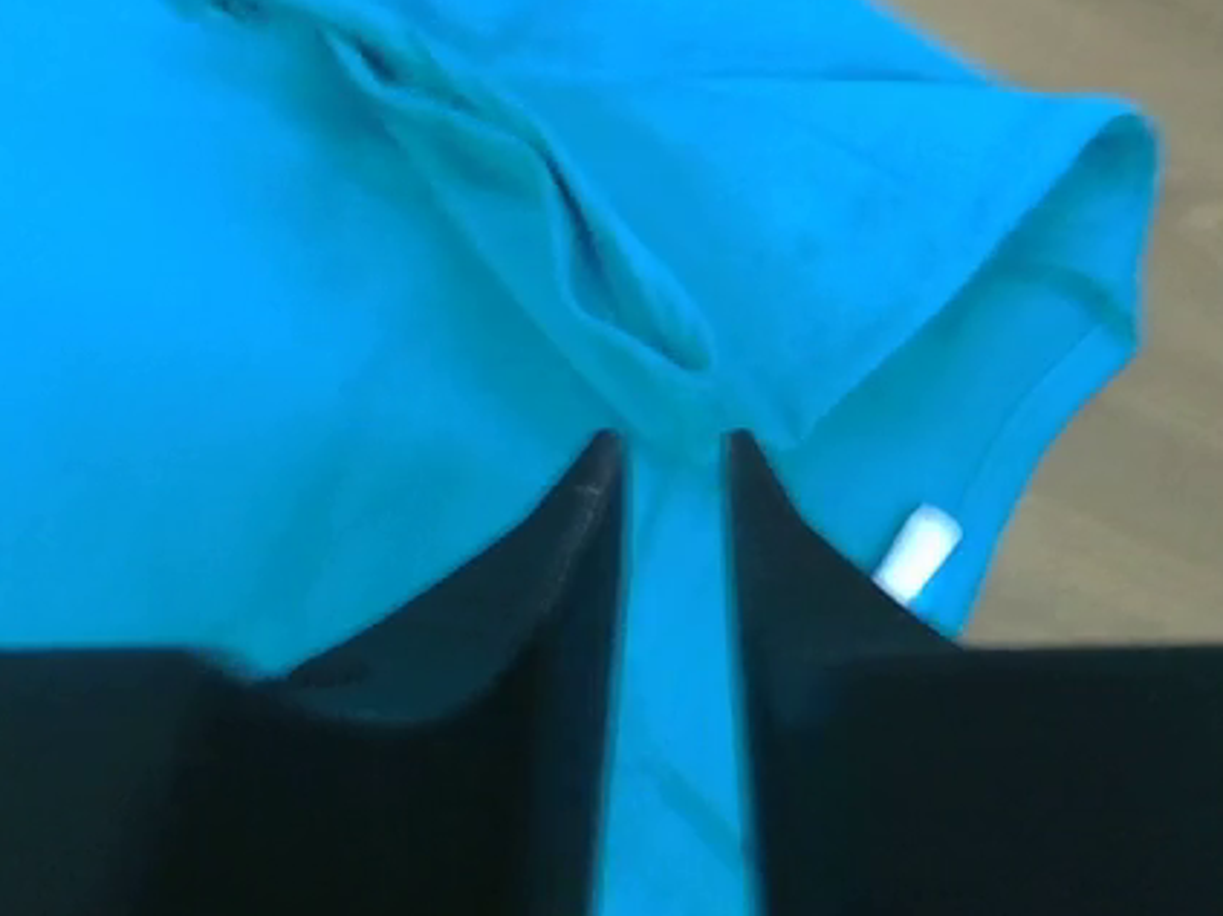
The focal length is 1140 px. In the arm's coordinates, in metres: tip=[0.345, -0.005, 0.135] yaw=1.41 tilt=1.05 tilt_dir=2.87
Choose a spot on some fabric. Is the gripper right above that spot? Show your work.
Fabric: at (307, 128)
Spot straight below the gripper: (593, 477)
Error right in the image ≈ -0.067 m
Error up in the image ≈ 0.080 m
Image right, in the arm's axes = (cos(yaw), sin(yaw)) = (cos(1.41), sin(1.41)) = (0.160, 0.987)
Image up, in the arm's axes = (-sin(yaw), cos(yaw)) = (-0.987, 0.160)
Move = error right · image right + error up · image up = -0.067 · (0.160, 0.987) + 0.080 · (-0.987, 0.160) = (-0.090, -0.053) m
Target = tip + move = (0.345, -0.005) + (-0.090, -0.053) = (0.255, -0.058) m
Distance to move = √((-0.090)² + (-0.053)²) = 0.104 m
Lined up (within 0.02 m)? 0.104 ≥ 0.02, so no
